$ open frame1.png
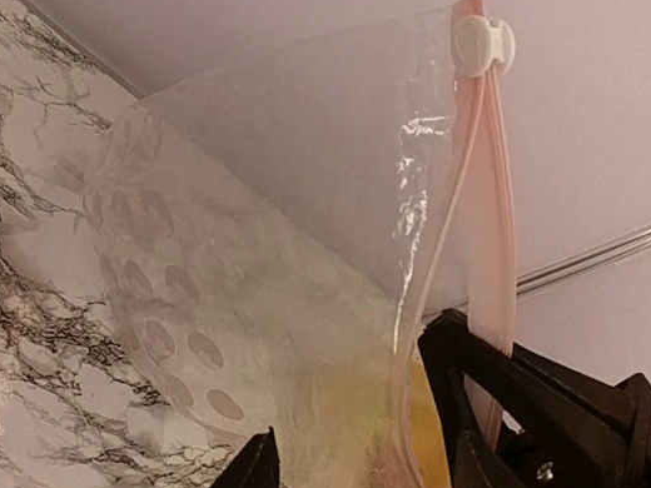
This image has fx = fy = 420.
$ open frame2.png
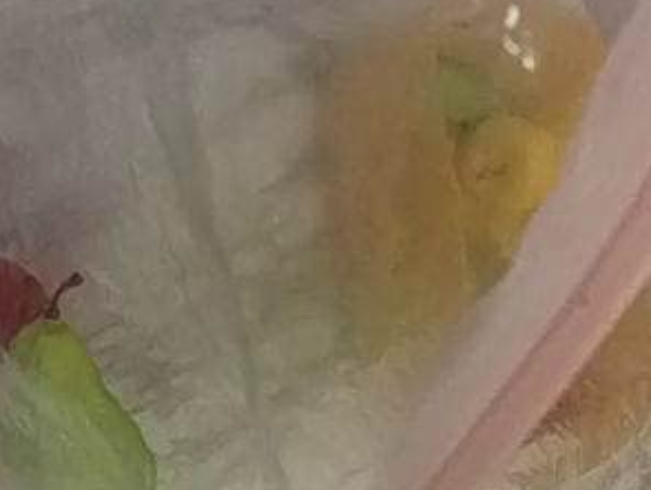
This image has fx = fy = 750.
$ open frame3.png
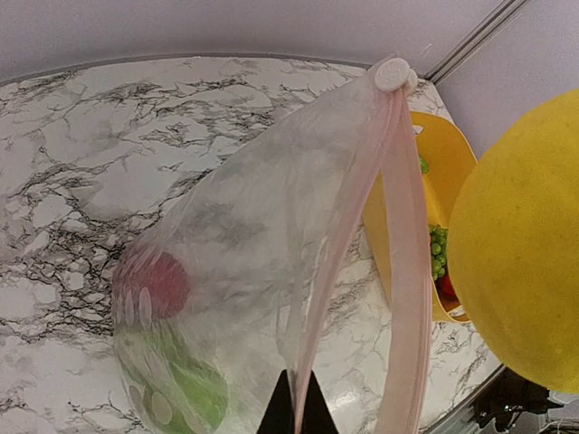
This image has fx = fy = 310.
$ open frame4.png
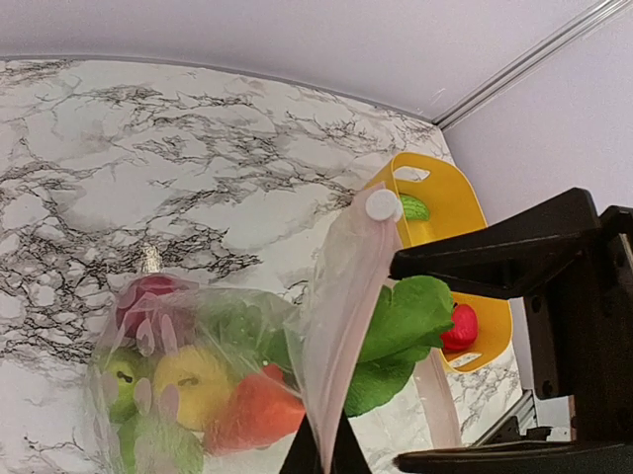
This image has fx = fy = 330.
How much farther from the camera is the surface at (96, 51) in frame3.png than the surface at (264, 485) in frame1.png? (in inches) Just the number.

11.4

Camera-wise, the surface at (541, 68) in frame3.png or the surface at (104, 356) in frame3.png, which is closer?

surface at (104, 356) in frame3.png

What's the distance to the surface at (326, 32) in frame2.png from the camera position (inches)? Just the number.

9.4

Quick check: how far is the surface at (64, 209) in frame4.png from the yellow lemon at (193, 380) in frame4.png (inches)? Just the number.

9.4

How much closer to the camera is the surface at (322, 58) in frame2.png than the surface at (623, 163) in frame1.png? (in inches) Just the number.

13.4

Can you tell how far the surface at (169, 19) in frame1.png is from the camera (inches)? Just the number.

16.7

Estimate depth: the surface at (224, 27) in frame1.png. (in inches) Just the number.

17.3

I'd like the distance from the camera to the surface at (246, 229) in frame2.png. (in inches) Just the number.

8.7

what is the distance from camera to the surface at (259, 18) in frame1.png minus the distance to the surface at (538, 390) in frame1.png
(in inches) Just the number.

12.5

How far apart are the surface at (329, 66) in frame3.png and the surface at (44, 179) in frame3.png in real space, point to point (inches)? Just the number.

21.2

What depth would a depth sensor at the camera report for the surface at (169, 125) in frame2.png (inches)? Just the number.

8.9

